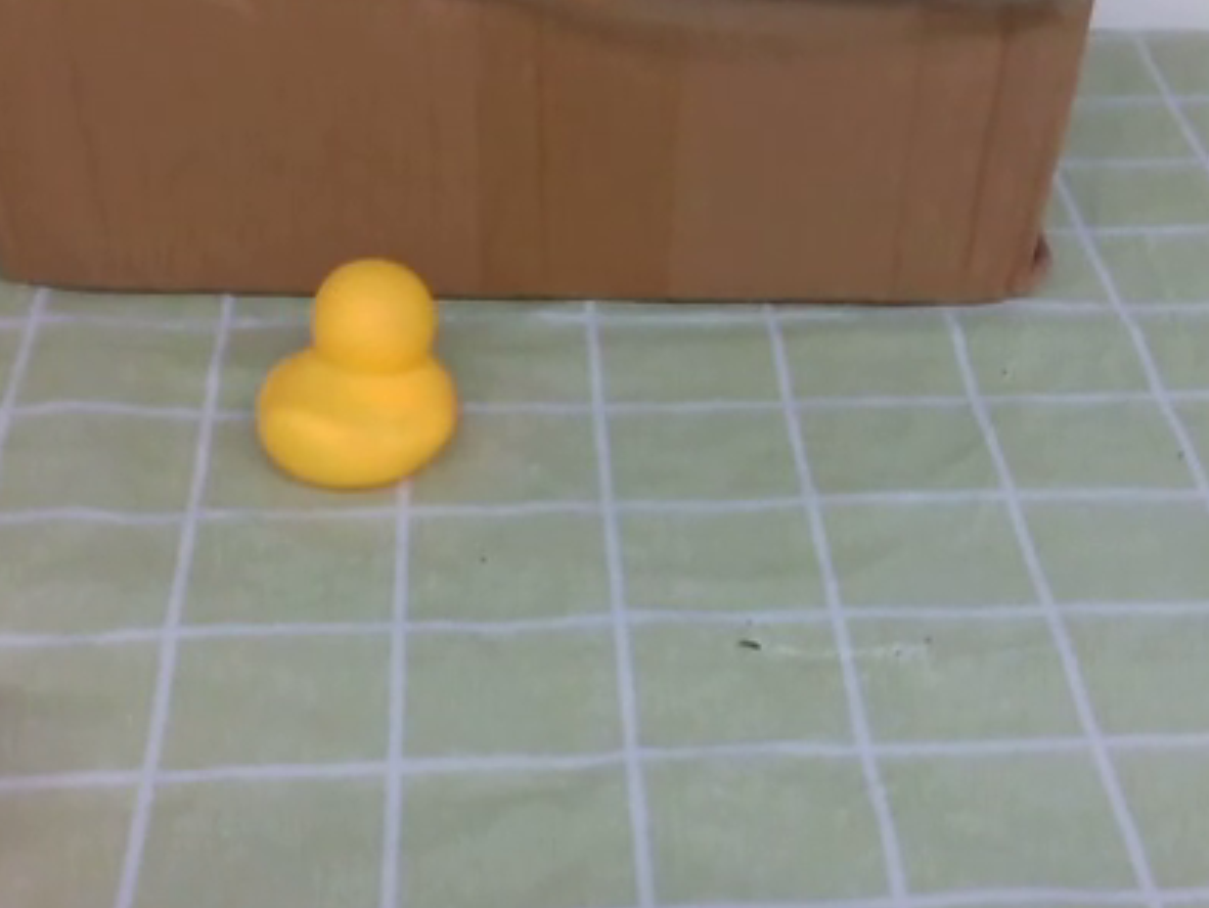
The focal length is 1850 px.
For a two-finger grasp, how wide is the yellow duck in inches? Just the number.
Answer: 1.5
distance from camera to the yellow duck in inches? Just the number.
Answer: 16.8
